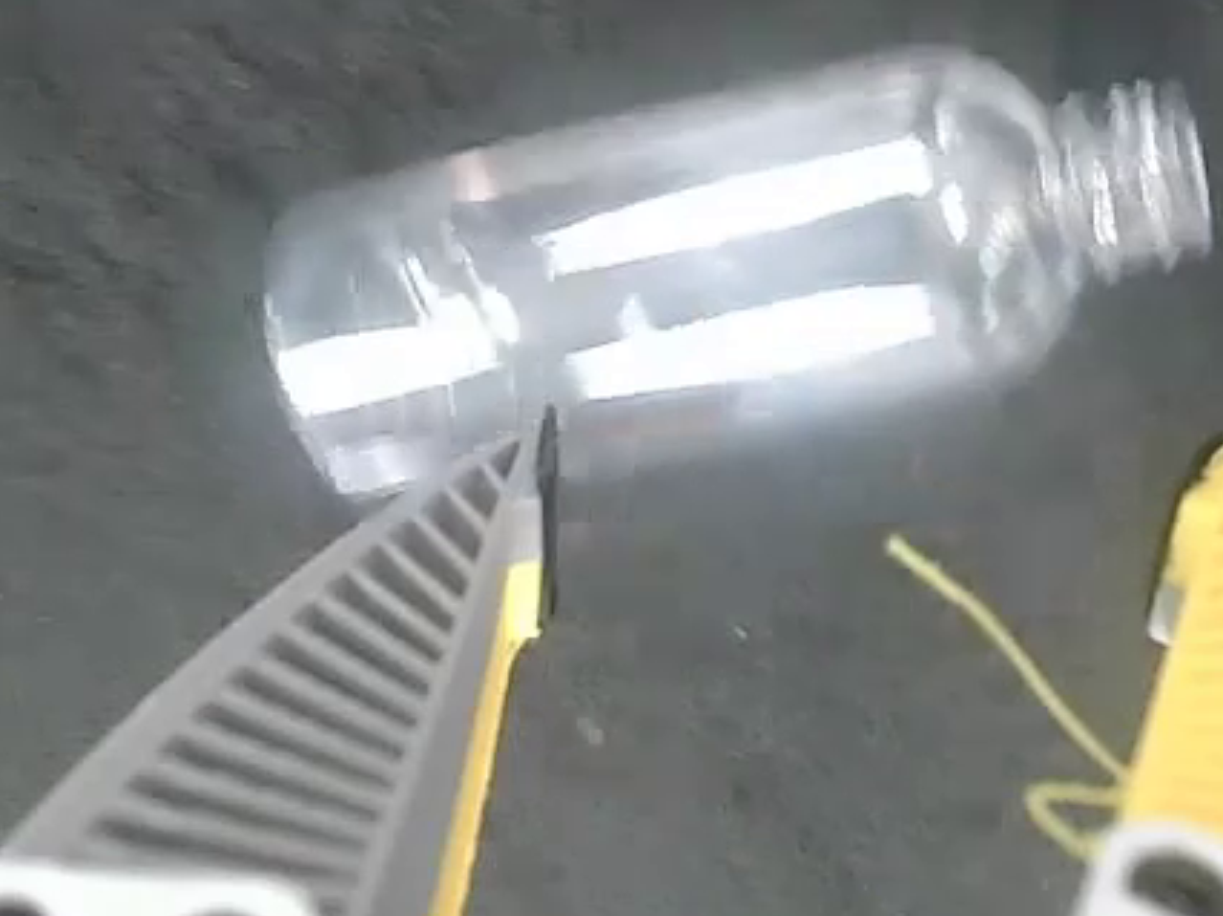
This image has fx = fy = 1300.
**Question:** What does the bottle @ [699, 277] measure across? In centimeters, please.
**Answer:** I'd say 5.3 cm.

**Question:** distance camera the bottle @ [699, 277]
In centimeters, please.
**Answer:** I'd say 19.6 cm.

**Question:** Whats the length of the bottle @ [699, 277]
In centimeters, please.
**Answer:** I'd say 14.6 cm.

